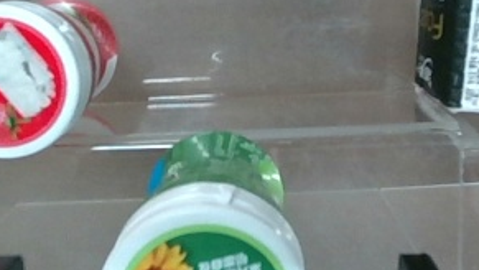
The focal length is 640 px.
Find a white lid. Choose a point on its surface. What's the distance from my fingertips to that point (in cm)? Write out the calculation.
Where the fingertips would meet: pixel (215, 262), depth ≈ 15.5 cm
White lid: pixel (7, 109), depth ≈ 22.0 cm
Forward = object depth - fingertip depth = 22.0 - 15.5 = 6.5 cm
Right of the fingertips ≈ -7.6 cm
Down from the fingertips ≈ -3.0 cm
Total distance = √(forward² + right² + down²) = √(6.5² + (-7.6)² + (-3.0)²) = 10.4 cm
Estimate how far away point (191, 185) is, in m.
0.177
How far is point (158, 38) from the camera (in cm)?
38.9
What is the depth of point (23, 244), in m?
0.254
